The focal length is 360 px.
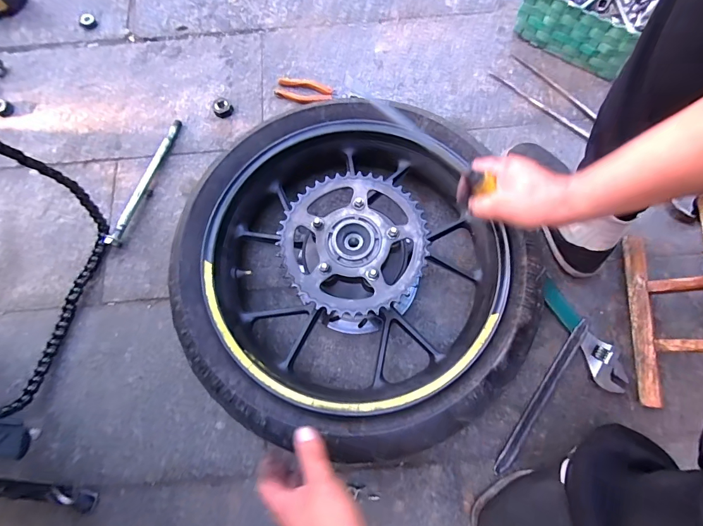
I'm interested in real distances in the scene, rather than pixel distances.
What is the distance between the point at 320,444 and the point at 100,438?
450 millimetres

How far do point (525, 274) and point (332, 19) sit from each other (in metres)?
0.724

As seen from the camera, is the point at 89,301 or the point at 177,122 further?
the point at 177,122

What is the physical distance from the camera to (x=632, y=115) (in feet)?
1.480

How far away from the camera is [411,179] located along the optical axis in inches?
27.33

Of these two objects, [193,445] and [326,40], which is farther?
[326,40]

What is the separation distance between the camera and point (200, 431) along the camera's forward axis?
0.599m

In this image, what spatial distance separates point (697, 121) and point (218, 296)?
1.895 feet

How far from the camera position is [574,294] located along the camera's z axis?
0.635m

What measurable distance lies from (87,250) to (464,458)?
777 mm

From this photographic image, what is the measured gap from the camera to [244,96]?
2.609ft

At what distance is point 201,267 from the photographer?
547mm

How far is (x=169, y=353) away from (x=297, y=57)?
2.204 ft

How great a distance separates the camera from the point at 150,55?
850 millimetres

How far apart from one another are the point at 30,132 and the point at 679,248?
131.0 cm

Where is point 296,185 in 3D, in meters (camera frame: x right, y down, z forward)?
(-0.101, -0.143, 0.690)

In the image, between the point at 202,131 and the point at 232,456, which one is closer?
the point at 232,456

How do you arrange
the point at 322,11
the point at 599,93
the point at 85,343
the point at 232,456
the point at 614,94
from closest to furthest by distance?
the point at 614,94
the point at 232,456
the point at 85,343
the point at 599,93
the point at 322,11

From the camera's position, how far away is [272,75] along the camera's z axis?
0.818 m

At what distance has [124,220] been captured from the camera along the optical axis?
0.707m

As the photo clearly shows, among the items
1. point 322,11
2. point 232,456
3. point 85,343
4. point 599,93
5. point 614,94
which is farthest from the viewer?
point 322,11

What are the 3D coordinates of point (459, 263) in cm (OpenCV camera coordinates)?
(19.8, 0.3, 66.0)

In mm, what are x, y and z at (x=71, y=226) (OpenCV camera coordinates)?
(-545, -70, 727)
